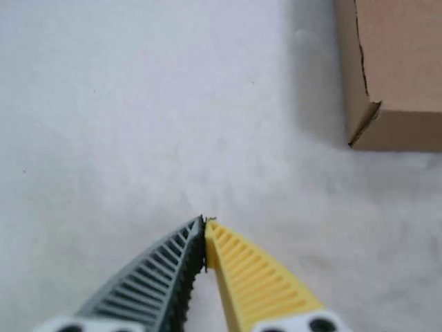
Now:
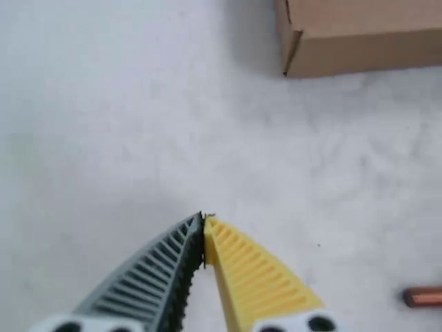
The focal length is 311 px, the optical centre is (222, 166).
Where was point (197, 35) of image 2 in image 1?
[263, 100]
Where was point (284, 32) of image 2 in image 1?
[356, 105]
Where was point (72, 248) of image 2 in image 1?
hidden
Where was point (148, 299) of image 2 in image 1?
on the gripper
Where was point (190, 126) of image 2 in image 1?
[247, 183]
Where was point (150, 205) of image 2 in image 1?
hidden
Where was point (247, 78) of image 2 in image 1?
[310, 144]
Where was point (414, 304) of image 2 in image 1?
out of view
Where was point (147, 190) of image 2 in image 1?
hidden
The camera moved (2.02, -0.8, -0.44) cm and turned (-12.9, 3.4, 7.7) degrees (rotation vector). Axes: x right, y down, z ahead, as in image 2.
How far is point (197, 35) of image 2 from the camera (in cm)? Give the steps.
Match in image 1: (263, 100)
Lens distortion: small
Corrected for the turn = (263, 100) rotated by (12.9, -3.4, -7.7) degrees = (232, 18)
Disparity in x = 232 - 197 = 35 px
Pixels from centre = 232 - 222 = 10 px
Depth = (focal length * move right - pixels from centre * move ahead) / disparity = (311 * 2.02 - 10 * (-0.44)) / 35 = (628.22 - (-4.4)) / 35 = 632.62 / 35 = 18.1 cm
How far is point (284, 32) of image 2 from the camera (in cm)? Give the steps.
Match in image 1: (356, 105)
Lens distortion: small
Corrected for the turn = (356, 105) rotated by (12.9, -3.4, -7.7) degrees = (330, 12)
Disparity in x = 330 - 284 = 46 px
Pixels from centre = 330 - 222 = 108 px
Depth = (focal length * move right - pixels from centre * move ahead) / disparity = (311 * 2.02 - 108 * (-0.44)) / 46 = (628.22 - (-47.52)) / 46 = 675.74 / 46 = 14.7 cm
